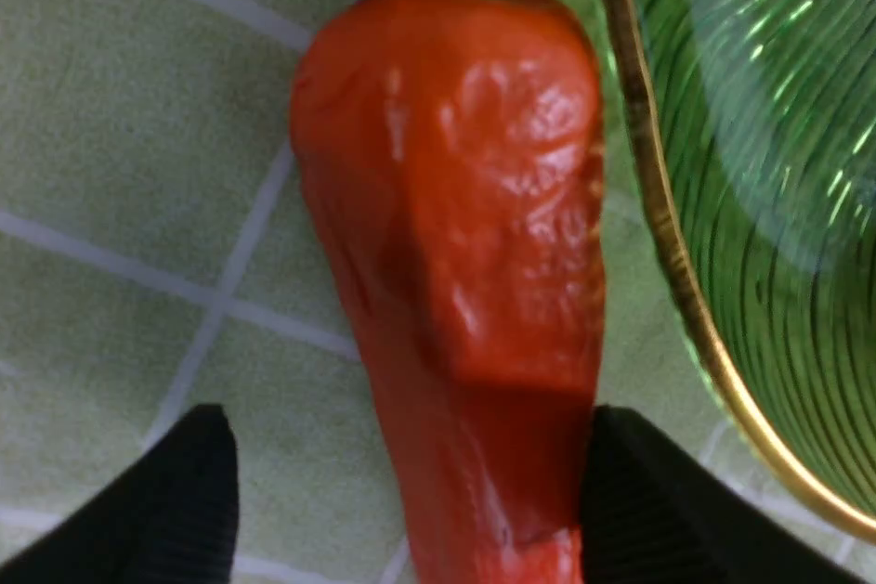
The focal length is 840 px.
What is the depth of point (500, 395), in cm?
10.2
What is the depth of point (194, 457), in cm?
9.8
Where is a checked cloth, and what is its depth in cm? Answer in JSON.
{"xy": [29, 148], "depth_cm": 11.2}
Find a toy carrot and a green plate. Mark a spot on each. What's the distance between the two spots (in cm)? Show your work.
Toy carrot: at (456, 193), depth ≈ 9.2 cm
Green plate: at (661, 213), depth ≈ 10.3 cm
Gap in the image plane ≈ 2.6 cm
Depth gap = 10.3 - 9.2 = 1.1 cm
Distance = √(gap in the image plane² + depth gap²) = √(2.6² + 1.1²) = 2.8 cm
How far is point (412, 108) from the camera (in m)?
0.090
